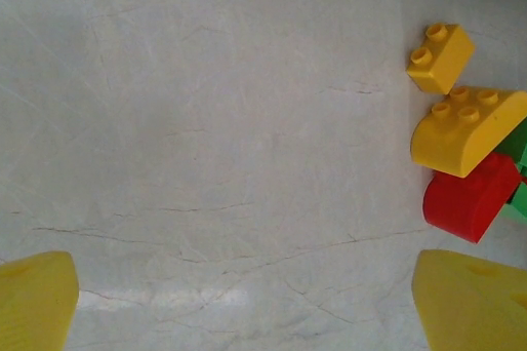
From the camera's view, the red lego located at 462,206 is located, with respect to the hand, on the right.
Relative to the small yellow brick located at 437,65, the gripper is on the left.
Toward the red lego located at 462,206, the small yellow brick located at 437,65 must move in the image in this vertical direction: down.
